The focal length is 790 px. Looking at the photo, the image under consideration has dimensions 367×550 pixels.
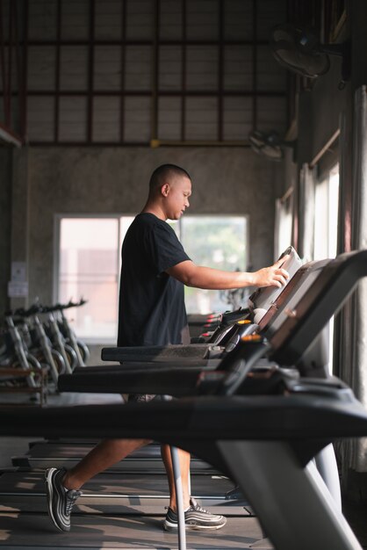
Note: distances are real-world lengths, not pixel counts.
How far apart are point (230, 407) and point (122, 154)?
35.5 ft

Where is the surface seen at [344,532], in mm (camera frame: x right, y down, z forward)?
(277, 444, 1364)

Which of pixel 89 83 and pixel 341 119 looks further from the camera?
pixel 89 83

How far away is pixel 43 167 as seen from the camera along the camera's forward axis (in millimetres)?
11852

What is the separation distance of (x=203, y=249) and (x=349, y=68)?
22.4 ft

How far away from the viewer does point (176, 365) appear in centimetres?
215

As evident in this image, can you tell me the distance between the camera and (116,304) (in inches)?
468

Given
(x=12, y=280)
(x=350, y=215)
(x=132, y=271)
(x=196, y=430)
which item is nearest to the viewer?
(x=196, y=430)

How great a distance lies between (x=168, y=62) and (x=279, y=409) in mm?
11130

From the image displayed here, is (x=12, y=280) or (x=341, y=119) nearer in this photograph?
(x=341, y=119)

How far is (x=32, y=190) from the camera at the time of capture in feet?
38.8

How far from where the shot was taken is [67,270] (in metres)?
11.9

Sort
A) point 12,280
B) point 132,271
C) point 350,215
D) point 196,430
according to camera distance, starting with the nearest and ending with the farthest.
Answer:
point 196,430 → point 132,271 → point 350,215 → point 12,280

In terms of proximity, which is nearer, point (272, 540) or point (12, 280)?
point (272, 540)

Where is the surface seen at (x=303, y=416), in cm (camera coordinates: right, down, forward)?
(18, 22, 122)

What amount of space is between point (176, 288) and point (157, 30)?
9.55 metres

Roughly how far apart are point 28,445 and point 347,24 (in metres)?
3.76

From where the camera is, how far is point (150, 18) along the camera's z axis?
1184cm

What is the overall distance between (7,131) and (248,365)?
10.0 metres

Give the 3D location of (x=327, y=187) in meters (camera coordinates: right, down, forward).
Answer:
(1.41, -0.86, 7.76)

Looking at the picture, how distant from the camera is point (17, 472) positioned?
166 inches

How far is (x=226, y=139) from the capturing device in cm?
1175

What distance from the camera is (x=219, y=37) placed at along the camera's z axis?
11.8 meters
